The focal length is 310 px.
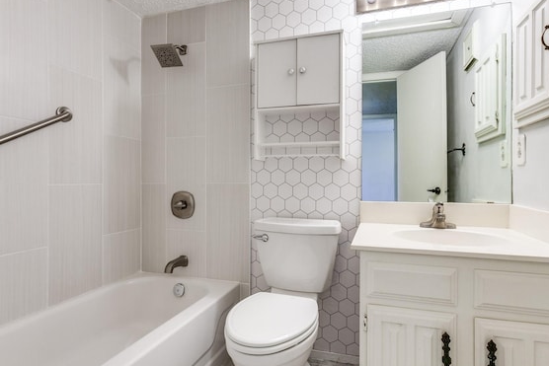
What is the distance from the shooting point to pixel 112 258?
1.92 meters

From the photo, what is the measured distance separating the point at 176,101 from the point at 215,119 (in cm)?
33

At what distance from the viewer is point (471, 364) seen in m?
1.04

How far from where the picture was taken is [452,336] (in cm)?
105

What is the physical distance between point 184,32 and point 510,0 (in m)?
1.86

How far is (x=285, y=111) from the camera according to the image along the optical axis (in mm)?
1770

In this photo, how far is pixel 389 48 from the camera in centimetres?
164

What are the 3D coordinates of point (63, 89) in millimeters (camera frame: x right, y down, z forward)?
(-1074, -481, 1595)

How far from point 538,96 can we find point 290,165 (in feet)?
3.83

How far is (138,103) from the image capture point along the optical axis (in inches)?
83.8

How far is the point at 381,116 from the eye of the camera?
165 centimetres

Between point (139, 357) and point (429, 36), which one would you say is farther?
point (429, 36)

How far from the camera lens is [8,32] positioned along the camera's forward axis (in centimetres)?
135

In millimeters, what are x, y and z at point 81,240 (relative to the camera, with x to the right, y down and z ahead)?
(-1046, 309, 1719)

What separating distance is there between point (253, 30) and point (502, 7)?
52.3 inches

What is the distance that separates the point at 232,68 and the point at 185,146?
59 cm

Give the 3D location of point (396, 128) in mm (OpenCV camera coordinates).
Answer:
(661, -294, 1635)

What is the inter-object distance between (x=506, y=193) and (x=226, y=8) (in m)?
1.89

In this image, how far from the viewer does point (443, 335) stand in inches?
41.0

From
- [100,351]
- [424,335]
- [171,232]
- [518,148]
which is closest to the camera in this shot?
[424,335]

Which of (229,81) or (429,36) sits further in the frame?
(229,81)

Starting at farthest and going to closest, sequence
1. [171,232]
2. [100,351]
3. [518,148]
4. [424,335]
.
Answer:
1. [171,232]
2. [100,351]
3. [518,148]
4. [424,335]

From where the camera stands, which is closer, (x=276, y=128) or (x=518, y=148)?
(x=518, y=148)
